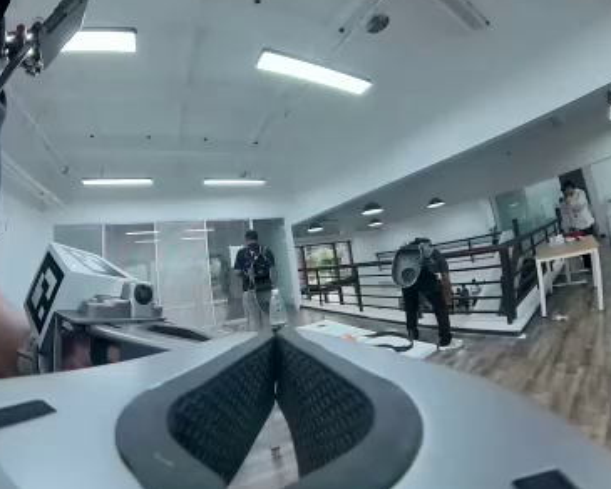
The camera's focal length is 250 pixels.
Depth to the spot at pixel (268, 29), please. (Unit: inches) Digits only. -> 81.8
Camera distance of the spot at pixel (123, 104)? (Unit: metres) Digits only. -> 2.623
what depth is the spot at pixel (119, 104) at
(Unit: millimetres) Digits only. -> 2607
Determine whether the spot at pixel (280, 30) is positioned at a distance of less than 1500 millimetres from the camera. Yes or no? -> no
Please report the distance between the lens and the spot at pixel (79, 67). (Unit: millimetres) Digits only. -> 1813
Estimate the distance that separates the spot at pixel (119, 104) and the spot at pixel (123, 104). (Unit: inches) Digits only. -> 2.0
